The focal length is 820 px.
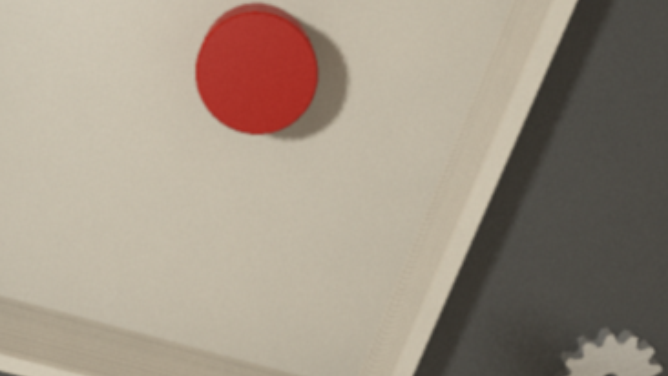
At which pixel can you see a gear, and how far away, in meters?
[601,362], 0.387 meters

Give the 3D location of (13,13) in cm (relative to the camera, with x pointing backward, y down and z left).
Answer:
(-31.9, -6.8, 12.5)

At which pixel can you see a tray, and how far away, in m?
[161, 219], 0.351 m

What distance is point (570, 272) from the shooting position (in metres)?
0.379

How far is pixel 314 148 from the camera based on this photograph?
34.7 centimetres

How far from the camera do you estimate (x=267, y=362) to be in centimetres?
37.7

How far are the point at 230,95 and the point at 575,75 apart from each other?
0.482ft

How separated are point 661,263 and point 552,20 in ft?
0.487

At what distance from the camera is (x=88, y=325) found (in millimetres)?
357

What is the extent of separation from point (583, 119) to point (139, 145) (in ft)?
0.617

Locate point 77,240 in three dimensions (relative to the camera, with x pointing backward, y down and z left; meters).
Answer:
(-0.350, 0.022, 0.111)

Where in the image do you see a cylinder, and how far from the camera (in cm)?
(256, 70), 30.3 cm

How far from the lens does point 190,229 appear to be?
35.3 cm

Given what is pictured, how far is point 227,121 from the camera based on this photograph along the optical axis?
0.308 metres

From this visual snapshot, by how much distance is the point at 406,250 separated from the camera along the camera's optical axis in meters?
0.365

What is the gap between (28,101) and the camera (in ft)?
1.083
